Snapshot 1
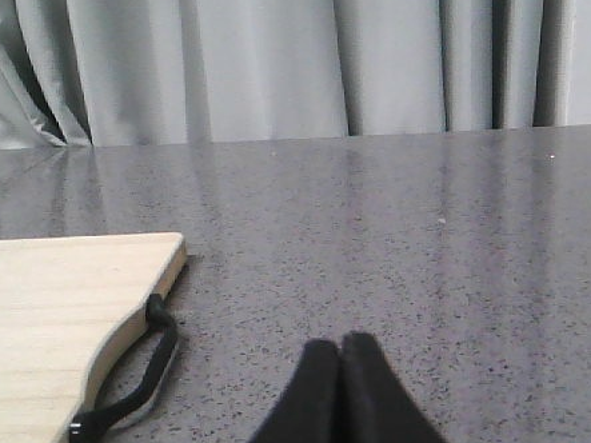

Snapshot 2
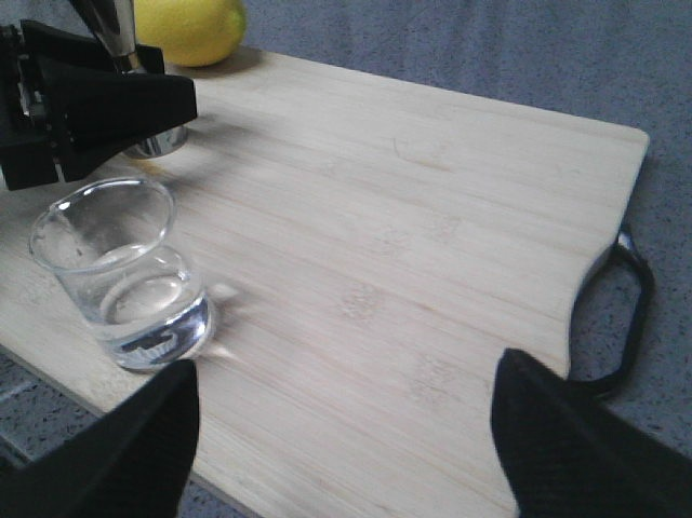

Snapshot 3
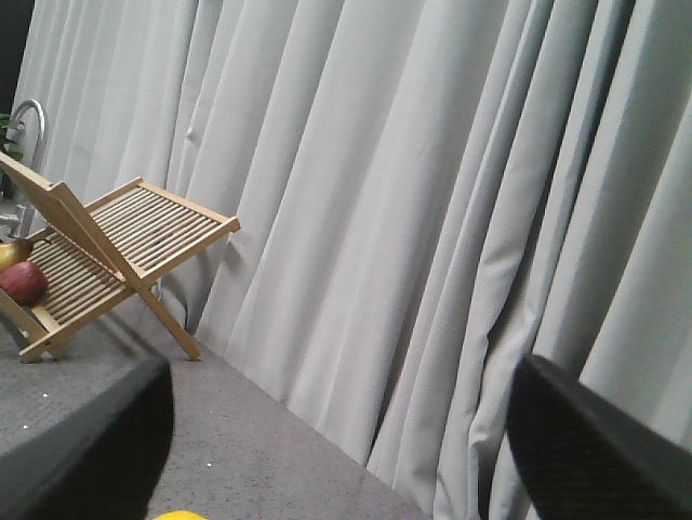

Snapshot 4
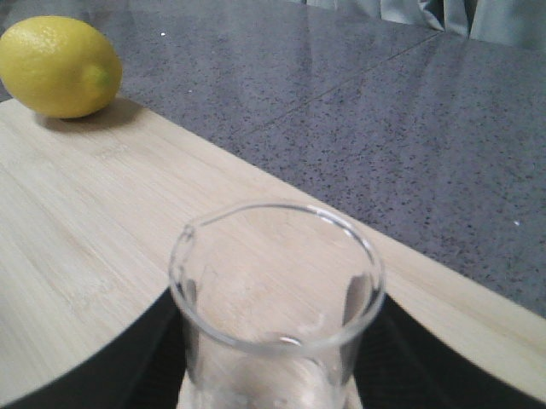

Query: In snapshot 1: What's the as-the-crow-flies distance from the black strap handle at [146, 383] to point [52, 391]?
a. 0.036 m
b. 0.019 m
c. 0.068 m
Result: a
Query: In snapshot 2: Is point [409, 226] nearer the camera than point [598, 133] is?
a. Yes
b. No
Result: a
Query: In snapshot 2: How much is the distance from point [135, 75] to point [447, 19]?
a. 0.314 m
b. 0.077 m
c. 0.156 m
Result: a
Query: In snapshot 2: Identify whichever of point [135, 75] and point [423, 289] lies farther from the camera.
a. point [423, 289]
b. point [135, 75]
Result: b
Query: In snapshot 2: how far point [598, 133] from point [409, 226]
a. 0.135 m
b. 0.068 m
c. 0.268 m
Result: a
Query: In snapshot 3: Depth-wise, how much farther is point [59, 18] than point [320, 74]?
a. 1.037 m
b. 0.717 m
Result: a
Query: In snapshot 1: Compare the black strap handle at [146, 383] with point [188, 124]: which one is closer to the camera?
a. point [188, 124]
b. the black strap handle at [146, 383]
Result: b
